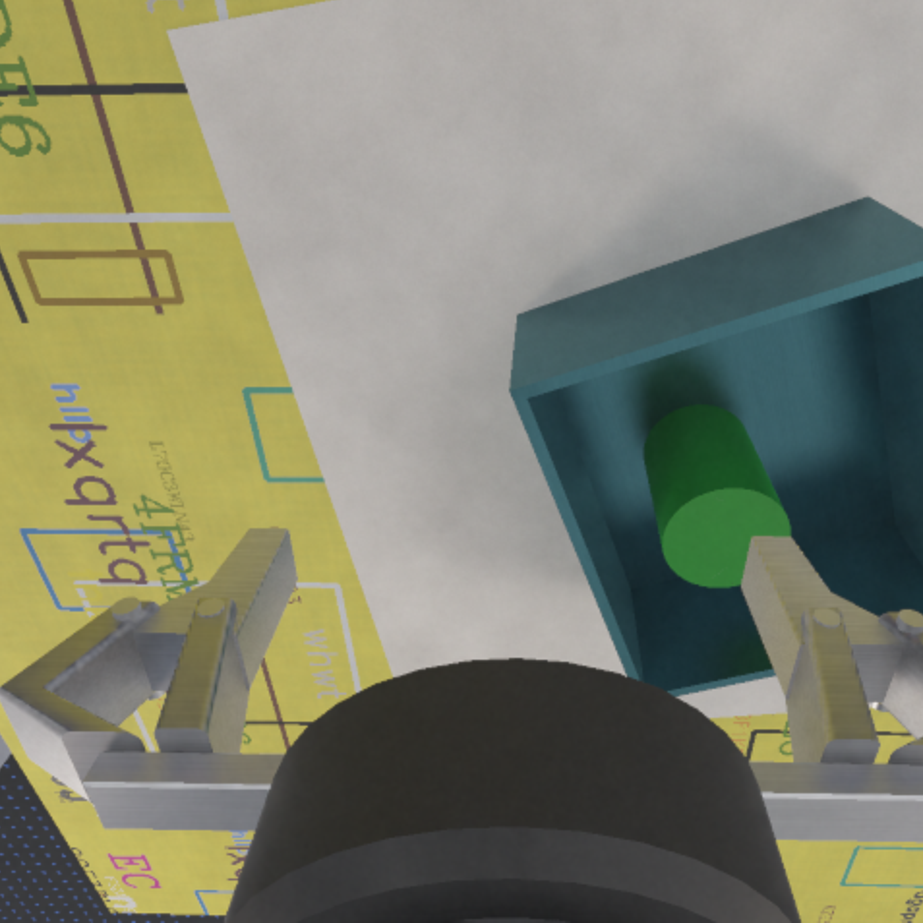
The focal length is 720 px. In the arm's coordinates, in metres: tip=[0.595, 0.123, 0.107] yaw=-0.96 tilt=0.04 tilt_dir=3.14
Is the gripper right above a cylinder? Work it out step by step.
Cylinder: pixel (709, 494)
Where the gripper would land: (534, 285)
Error right in the image ≈ 0.071 m
Error up in the image ≈ -0.058 m
Image right, in the arm's axes = (cos(yaw), sin(yaw)) = (cos(-0.96), sin(-0.96)) = (0.574, -0.819)
Image up, in the arm's axes = (-sin(yaw), cos(yaw)) = (0.819, 0.574)
Move = error right × image right + error up × image up = 0.071 × (0.574, -0.819) + (-0.058) × (0.819, 0.574) = (-0.007, -0.091) m
Goal = tip + move = (0.595, 0.123) + (-0.007, -0.091) = (0.588, 0.032) m
Distance to move = √((-0.007)² + (-0.091)²) = 0.091 m
Lined up (within 0.02 m)? 0.091 ≥ 0.02, so no
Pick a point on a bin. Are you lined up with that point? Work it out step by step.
Bin: pixel (807, 409)
Where the gripper would land: (534, 285)
Error right in the image ≈ 0.130 m
Error up in the image ≈ -0.055 m
Image right, in the arm's axes = (cos(yaw), sin(yaw)) = (cos(-0.96), sin(-0.96)) = (0.574, -0.819)
Image up, in the arm's axes = (-sin(yaw), cos(yaw)) = (0.819, 0.574)
Move = error right × image right + error up × image up = 0.130 × (0.574, -0.819) + (-0.055) × (0.819, 0.574) = (0.030, -0.138) m
Goal = tip + move = (0.595, 0.123) + (0.030, -0.138) = (0.625, -0.015) m
Distance to move = √(0.030² + (-0.138)²) = 0.141 m
Lined up (within 0.02 m)? 0.141 ≥ 0.02, so no
